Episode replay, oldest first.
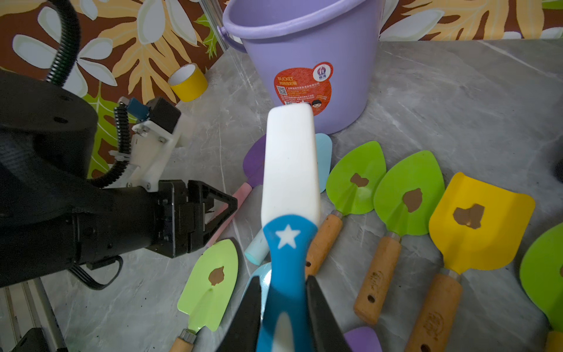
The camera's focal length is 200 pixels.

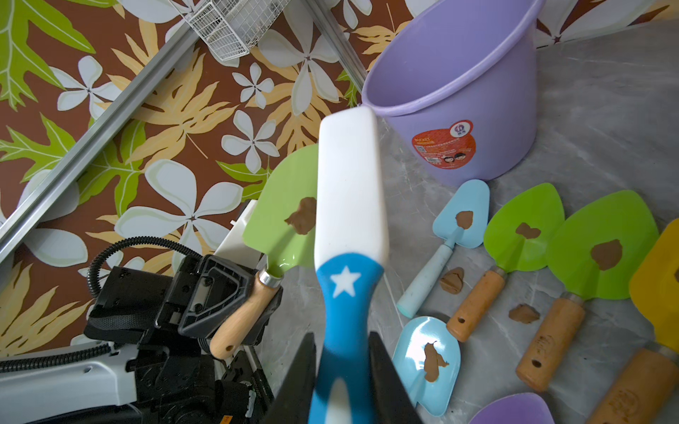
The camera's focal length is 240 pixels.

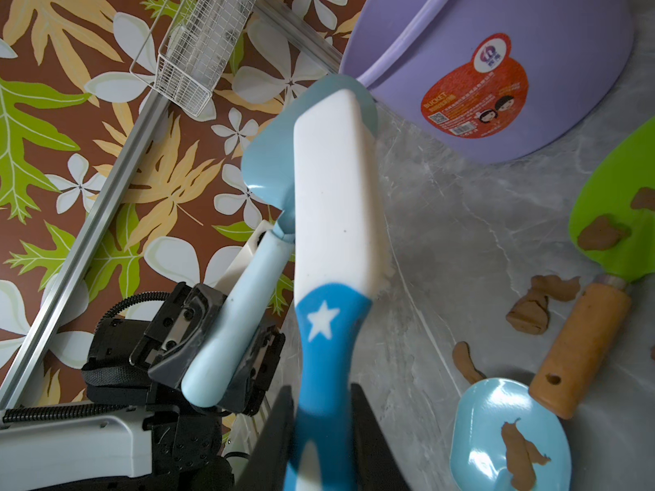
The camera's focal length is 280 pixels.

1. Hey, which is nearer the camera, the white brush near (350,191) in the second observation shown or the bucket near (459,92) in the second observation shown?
the white brush
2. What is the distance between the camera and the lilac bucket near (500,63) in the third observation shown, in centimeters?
20.2 centimeters
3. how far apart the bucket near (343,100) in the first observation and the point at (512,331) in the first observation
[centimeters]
26.7 centimeters
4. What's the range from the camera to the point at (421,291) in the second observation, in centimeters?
30.4 centimeters
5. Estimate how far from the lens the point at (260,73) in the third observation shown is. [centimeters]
61.8 centimeters
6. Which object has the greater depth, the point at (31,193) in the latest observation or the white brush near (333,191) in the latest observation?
the point at (31,193) in the latest observation
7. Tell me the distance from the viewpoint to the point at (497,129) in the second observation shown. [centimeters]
27.9 centimeters
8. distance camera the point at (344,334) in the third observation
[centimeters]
8.6 centimeters
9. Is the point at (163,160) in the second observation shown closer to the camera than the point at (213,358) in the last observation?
no
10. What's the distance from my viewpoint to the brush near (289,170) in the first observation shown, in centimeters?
11.9 centimeters
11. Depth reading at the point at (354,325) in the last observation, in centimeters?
8.8 centimeters
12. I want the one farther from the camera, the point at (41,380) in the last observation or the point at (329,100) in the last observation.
the point at (41,380) in the last observation
